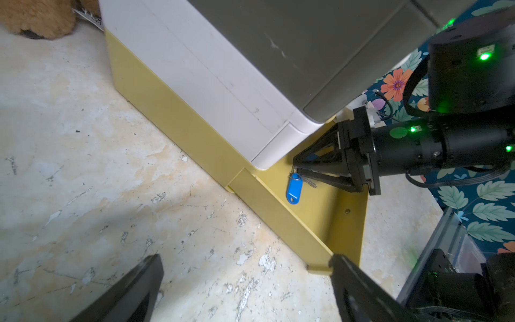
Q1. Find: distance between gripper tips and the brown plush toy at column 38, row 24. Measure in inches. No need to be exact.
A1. 12 inches

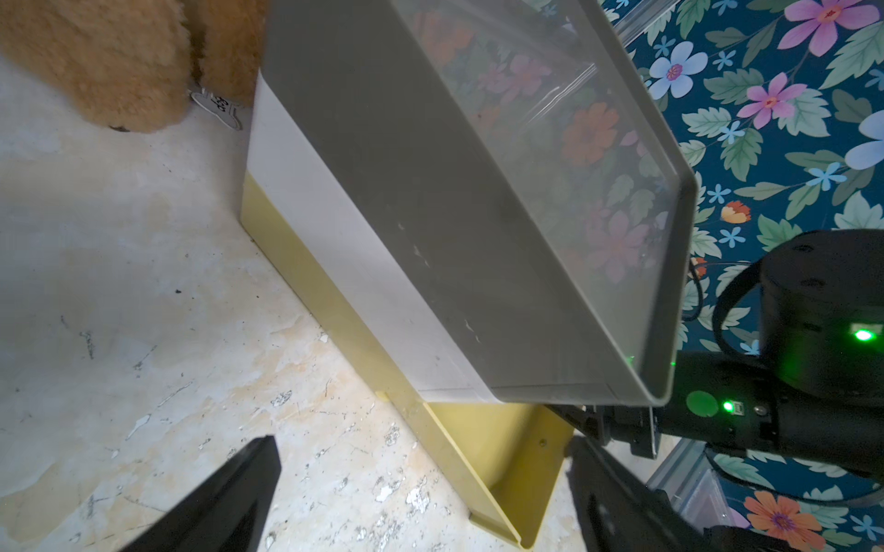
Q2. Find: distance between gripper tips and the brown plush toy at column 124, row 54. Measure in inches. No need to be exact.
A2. 10 inches

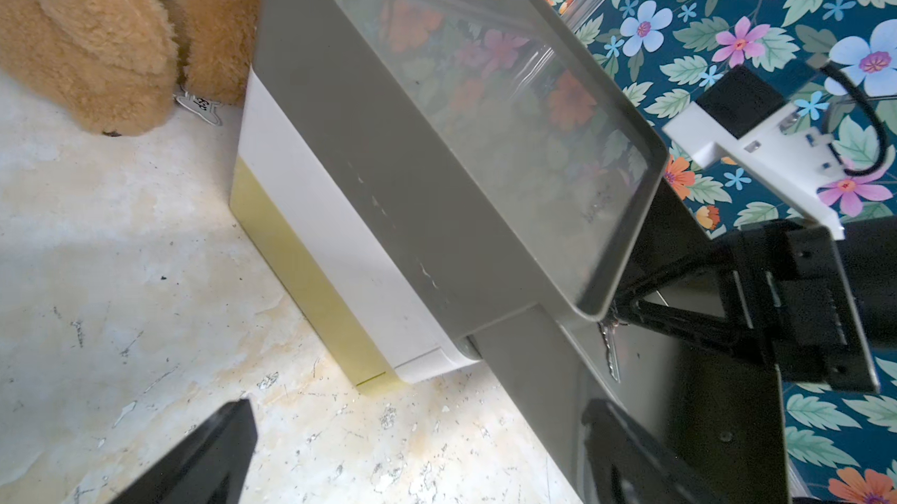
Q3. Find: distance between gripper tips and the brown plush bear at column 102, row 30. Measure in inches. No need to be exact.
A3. 11 inches

